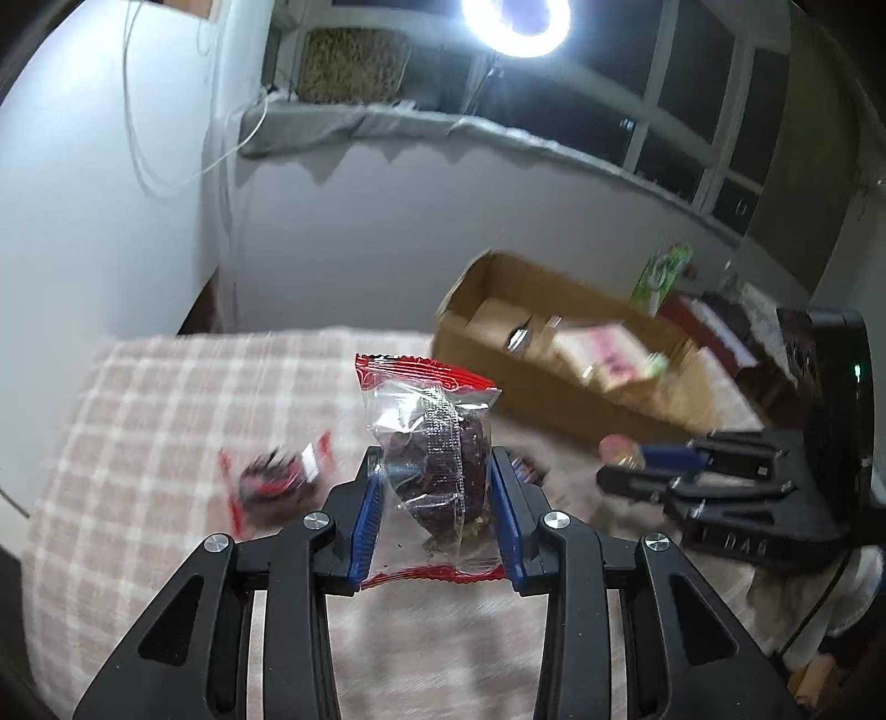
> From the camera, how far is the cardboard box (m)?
0.377 m
